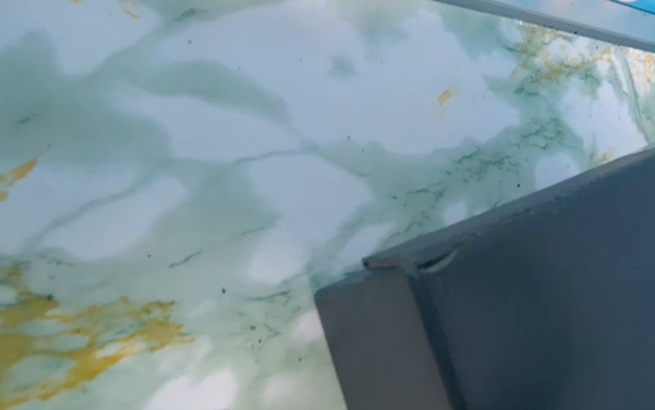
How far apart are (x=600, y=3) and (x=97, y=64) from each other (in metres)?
0.26

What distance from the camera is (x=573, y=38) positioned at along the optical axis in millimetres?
232

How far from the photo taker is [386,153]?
0.19 m

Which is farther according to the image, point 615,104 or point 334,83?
point 615,104

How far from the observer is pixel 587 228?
115 mm

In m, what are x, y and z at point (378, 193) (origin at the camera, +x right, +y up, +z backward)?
(0.019, 0.004, -0.182)

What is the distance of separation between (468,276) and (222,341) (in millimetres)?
83

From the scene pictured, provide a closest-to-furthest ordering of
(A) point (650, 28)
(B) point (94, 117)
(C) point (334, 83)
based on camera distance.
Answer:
(B) point (94, 117), (C) point (334, 83), (A) point (650, 28)

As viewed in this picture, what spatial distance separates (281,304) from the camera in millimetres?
165

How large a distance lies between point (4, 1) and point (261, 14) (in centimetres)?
6.7

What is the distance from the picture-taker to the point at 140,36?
16.7cm

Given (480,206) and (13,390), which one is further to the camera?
(480,206)

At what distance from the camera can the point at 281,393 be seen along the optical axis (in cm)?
16.1

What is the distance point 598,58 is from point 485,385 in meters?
0.20

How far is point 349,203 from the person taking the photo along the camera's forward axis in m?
0.18

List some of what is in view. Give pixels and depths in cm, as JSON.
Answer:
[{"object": "gift box", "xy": [604, 353], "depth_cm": 11.0}]

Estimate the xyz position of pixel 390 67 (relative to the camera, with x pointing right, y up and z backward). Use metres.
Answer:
(0.024, 0.049, -0.193)

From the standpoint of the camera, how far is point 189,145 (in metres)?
0.17
